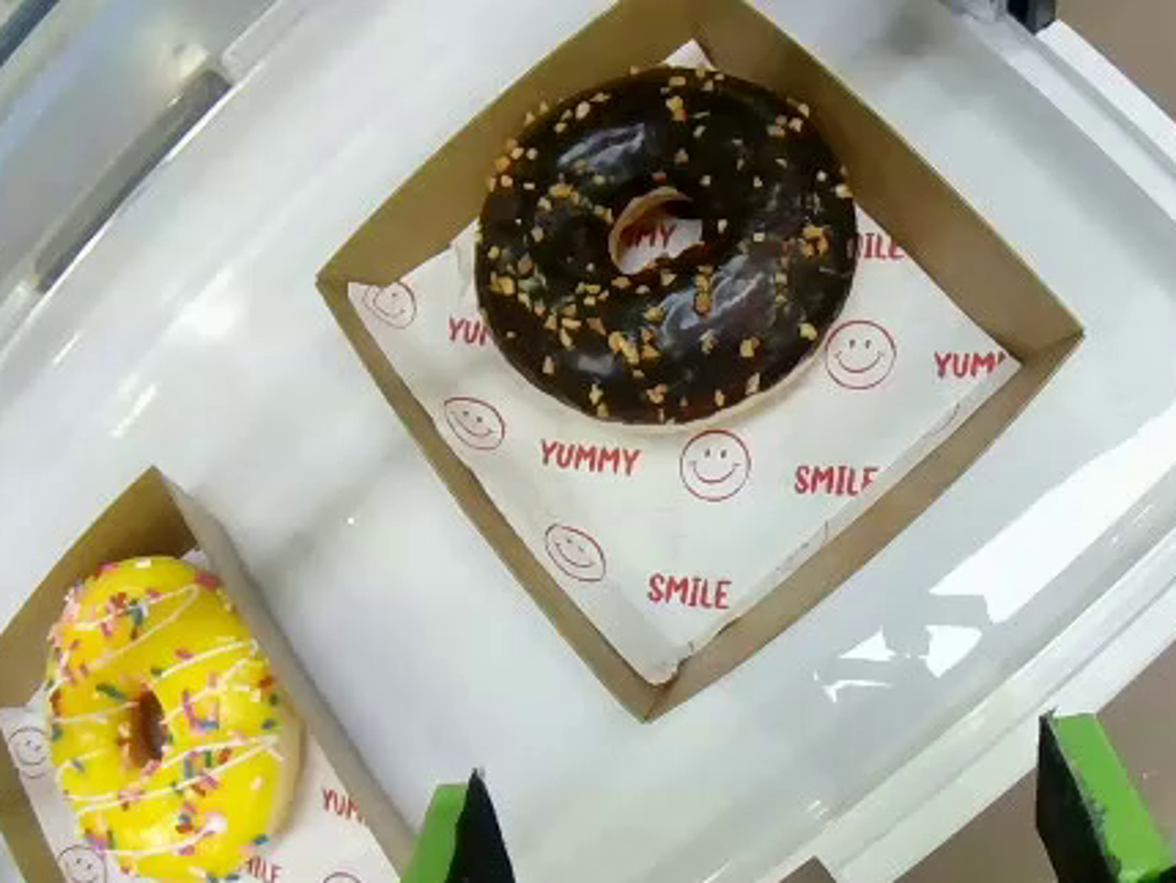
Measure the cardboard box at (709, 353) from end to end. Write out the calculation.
Physical size ≈ 14.7 cm
Edge pixels: (492, 106), (879, 547)
Apparent size = √((879 − 492)² + (547 − 106)²) = 587 px
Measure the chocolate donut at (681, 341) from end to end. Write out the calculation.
Physical size ≈ 8.9 cm
Edge pixels: (478, 244), (856, 244)
Apparent size = 856 − 478 = 378 px
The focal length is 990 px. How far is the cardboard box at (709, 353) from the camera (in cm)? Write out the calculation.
Distance = focal length × physical size ÷ apparent size = 990 × 14.7 ÷ 587 = 24.8 cm
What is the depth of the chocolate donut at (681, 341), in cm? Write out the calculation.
Distance = focal length × physical size ÷ apparent size = 990 × 8.9 ÷ 378 = 23.3 cm
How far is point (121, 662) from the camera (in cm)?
23.2
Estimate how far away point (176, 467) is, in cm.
27.3
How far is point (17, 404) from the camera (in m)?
0.29
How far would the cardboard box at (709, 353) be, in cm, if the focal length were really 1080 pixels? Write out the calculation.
Distance = focal length × physical size ÷ apparent size = 1080 × 14.7 ÷ 587 = 27.0 cm
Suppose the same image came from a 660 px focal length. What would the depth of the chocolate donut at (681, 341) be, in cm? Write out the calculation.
Distance = focal length × physical size ÷ apparent size = 660 × 8.9 ÷ 378 = 15.5 cm
